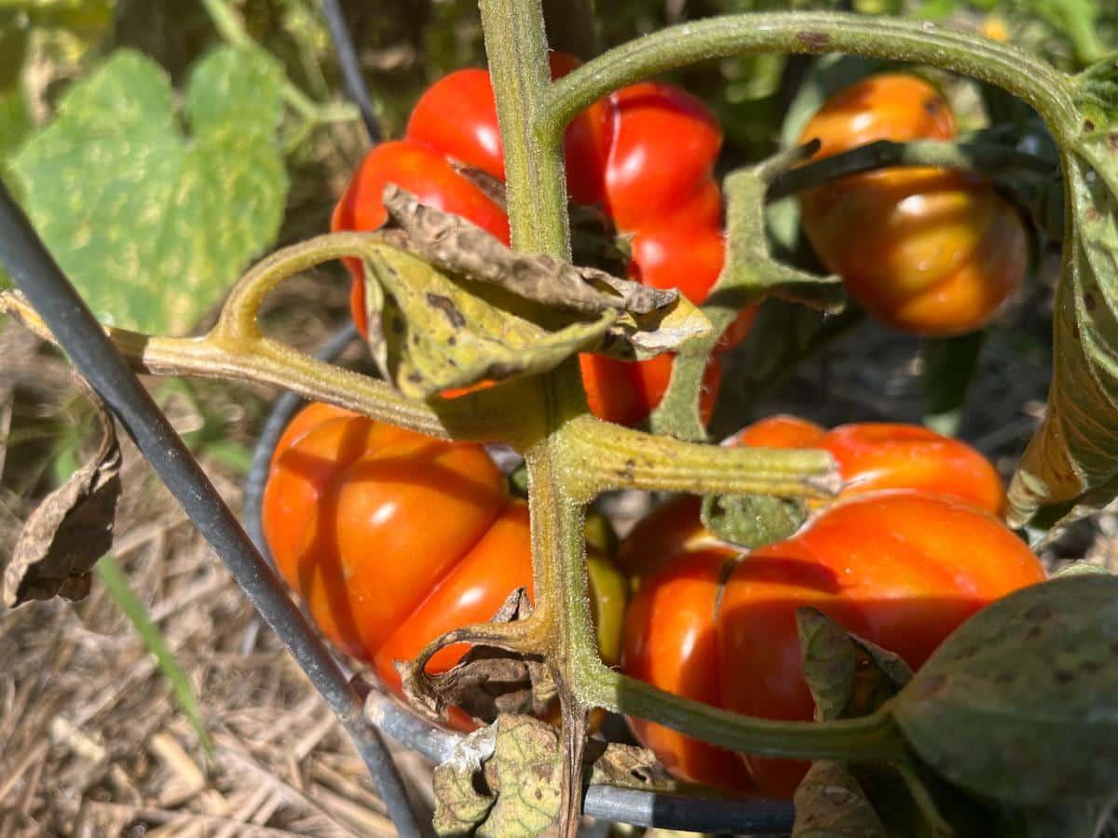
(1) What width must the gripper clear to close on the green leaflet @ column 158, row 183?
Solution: 9.0 cm
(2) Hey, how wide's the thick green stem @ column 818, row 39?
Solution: 0.8 cm
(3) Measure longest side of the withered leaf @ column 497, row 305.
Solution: 6.3 cm
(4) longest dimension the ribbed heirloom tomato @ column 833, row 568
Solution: 10.5 cm
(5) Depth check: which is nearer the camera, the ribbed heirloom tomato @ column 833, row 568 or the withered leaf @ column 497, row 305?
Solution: the withered leaf
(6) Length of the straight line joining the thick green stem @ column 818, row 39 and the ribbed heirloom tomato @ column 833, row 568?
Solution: 12.0 cm
